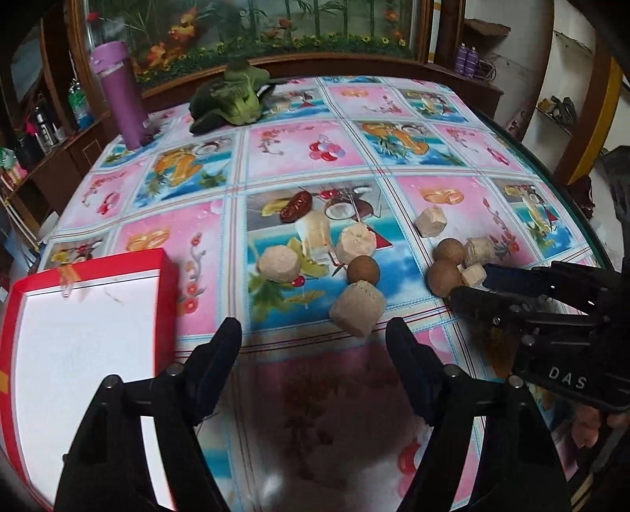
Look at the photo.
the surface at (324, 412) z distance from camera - 4.3 inches
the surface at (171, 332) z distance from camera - 5.0 inches
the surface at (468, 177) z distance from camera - 8.8 inches
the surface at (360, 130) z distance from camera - 10.8 inches
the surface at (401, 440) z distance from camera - 3.8 inches
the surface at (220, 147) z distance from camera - 10.3 inches
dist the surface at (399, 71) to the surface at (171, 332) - 53.9 inches
